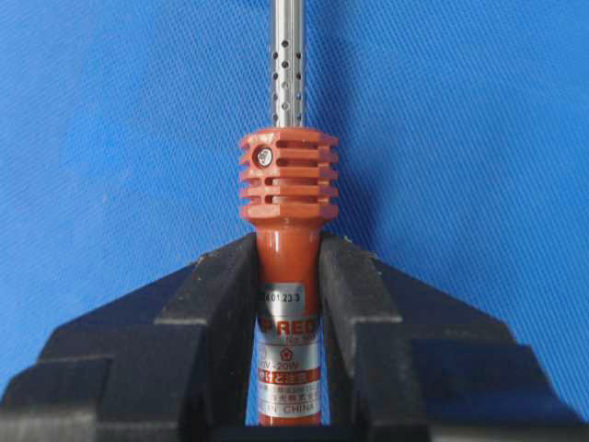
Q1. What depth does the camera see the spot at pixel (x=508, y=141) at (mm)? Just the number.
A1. 158

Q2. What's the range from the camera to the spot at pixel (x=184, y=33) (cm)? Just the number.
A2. 16.2

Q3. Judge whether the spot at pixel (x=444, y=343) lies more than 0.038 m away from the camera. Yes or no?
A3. Yes

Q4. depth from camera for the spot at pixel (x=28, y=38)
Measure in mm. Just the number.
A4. 165

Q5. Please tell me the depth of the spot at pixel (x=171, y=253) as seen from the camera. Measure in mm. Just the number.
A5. 163

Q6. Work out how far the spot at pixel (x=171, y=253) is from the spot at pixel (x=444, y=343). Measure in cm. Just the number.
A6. 10.0

